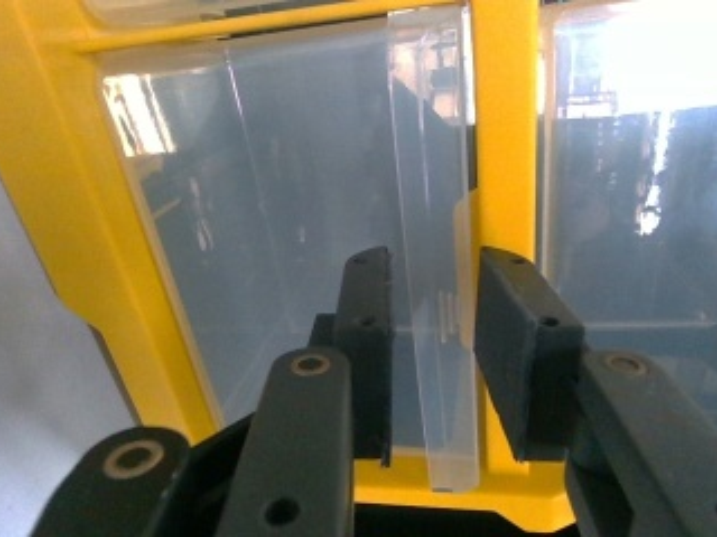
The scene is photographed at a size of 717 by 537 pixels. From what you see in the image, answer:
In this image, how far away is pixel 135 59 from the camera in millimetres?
114

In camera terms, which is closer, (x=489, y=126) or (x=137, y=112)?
(x=489, y=126)

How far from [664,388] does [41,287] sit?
0.452 feet

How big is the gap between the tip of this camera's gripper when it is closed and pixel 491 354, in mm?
29

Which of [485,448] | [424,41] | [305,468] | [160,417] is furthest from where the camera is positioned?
[160,417]

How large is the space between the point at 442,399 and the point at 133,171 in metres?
0.091

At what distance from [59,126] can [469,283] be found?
91 mm

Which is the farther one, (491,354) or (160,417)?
(160,417)

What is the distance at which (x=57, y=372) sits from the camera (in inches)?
5.16

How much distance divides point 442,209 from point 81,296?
0.317ft

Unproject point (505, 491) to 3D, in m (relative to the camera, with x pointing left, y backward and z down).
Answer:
(-0.035, -0.114, 0.053)

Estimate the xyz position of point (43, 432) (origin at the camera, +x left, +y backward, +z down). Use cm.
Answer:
(7.9, -12.7, 4.2)

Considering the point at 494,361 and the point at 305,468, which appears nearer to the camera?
the point at 305,468

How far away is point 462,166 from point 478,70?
1.6 centimetres

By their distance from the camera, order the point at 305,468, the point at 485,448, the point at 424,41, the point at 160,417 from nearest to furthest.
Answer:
the point at 305,468 < the point at 424,41 < the point at 485,448 < the point at 160,417

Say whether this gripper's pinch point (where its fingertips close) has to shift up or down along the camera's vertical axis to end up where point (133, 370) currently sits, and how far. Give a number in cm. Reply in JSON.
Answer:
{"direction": "down", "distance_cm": 2.1}

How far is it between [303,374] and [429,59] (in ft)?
0.174

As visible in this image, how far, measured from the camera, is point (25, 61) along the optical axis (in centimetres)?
10.1

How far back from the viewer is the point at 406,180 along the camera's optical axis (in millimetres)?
86

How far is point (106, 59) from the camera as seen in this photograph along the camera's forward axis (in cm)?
11.2

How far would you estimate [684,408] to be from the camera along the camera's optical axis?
0.060m

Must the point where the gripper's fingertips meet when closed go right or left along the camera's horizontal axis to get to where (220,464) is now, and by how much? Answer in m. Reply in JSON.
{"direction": "left", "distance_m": 0.034}

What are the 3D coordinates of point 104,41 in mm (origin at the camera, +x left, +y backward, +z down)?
(55, -108, -49)

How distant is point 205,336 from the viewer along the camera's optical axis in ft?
0.455

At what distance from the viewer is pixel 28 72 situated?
0.336ft

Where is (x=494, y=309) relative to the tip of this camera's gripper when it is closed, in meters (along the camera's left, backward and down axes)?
(-0.008, 0.027, 0.001)

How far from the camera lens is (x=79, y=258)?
0.122m
